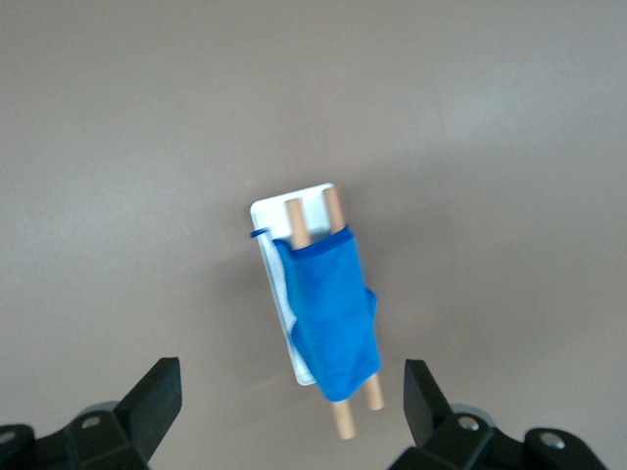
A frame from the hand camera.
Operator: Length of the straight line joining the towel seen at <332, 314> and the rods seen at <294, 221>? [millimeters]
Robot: 94
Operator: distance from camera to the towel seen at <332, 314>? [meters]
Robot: 0.356
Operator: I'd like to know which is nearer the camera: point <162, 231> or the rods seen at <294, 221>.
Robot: rods seen at <294, 221>
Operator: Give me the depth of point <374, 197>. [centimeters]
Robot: 48.5
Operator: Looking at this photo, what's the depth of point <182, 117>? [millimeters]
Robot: 433
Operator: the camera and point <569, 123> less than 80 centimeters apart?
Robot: yes
